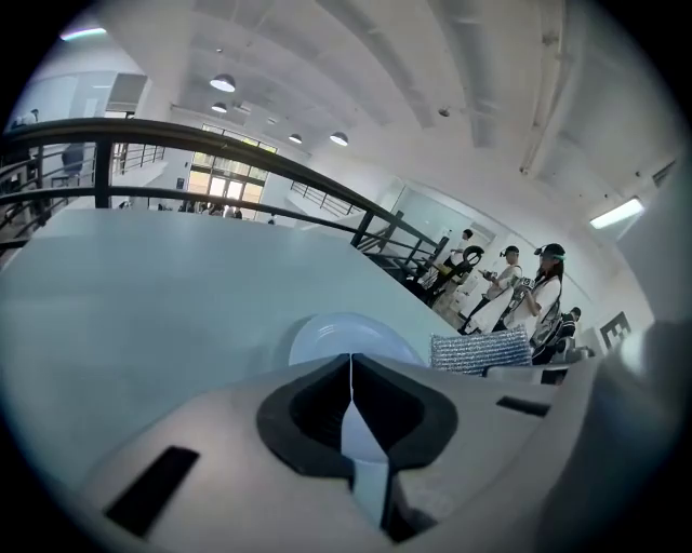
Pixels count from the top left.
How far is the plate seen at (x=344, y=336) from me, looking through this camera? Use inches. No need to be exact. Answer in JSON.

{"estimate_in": 11}

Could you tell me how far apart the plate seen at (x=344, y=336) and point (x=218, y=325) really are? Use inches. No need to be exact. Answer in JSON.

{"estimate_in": 8}

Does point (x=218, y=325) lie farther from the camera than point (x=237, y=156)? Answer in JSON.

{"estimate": false}

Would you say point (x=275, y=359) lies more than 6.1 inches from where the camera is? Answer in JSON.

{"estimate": true}

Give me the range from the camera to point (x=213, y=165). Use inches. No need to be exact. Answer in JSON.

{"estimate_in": 183}

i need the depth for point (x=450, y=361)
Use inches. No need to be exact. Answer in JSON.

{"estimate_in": 6}

